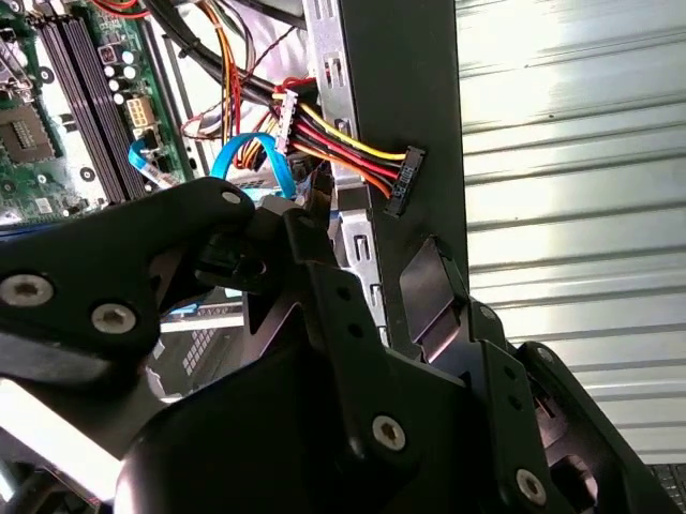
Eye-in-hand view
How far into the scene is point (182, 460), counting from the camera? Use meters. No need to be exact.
Somewhere near 0.06 m.

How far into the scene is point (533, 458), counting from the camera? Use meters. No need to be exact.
Somewhere near 0.07 m.

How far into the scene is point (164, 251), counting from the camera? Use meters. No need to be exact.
Somewhere near 0.08 m.

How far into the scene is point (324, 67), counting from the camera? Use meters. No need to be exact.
Somewhere near 0.15 m.

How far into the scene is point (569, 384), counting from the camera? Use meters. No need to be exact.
Somewhere near 0.10 m.

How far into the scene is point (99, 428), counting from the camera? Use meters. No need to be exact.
Somewhere near 0.06 m.

